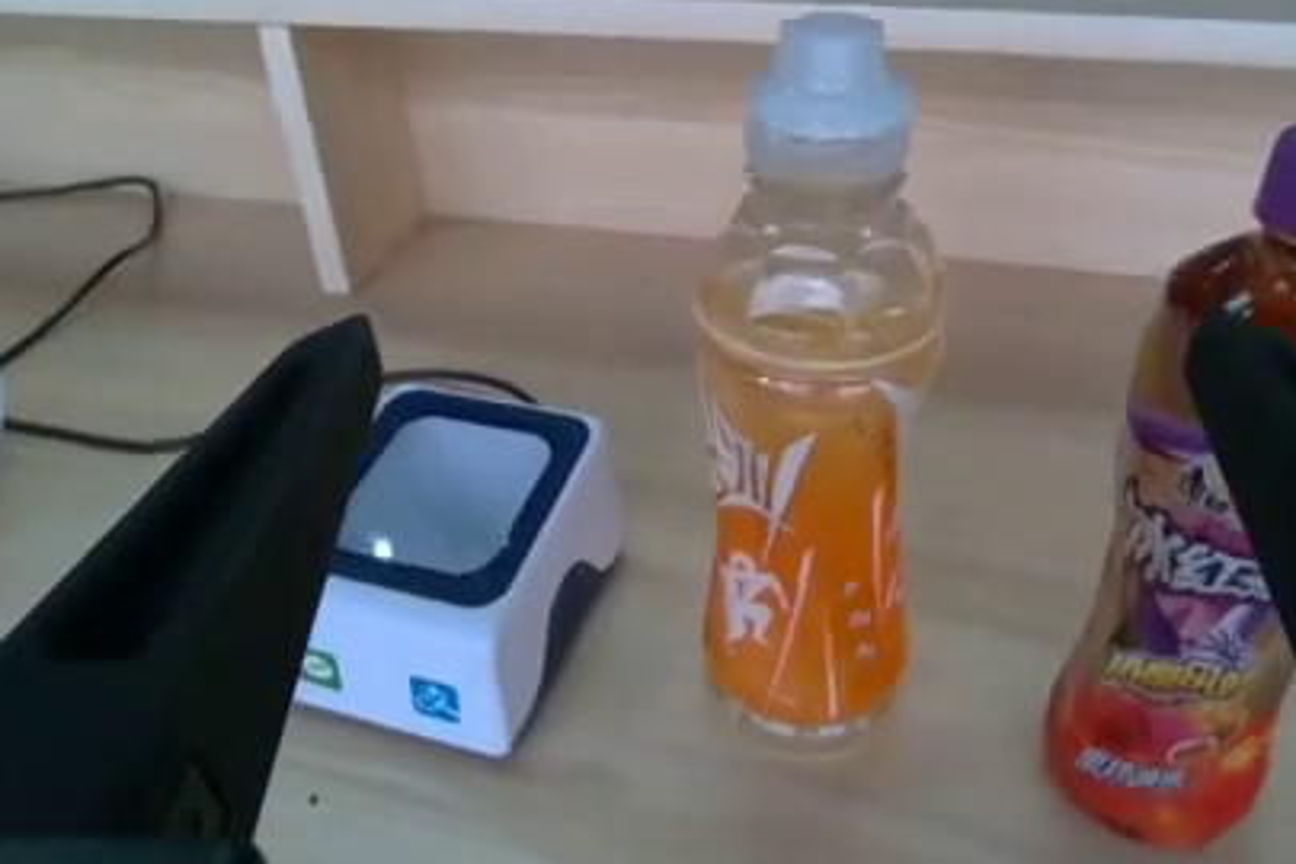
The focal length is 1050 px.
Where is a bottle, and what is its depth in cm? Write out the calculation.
Location: (820, 292)
Edges: (702, 380), (929, 380)
Size in the image = 929 - 702 = 227 px
Real size ≈ 5.8 cm
Depth = focal length * real size / size in the image = 1050 * 5.8 / 227 = 26.8 cm
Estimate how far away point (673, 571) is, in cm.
38.7
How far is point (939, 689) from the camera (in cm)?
34.0
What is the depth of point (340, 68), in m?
0.500
